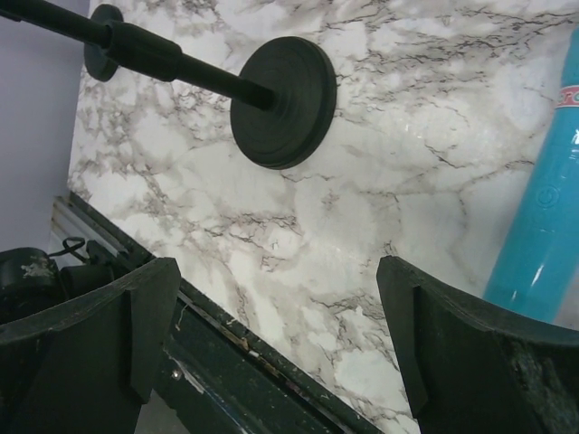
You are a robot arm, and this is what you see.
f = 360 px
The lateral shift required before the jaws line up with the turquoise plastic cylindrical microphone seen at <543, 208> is 12 centimetres to the right.
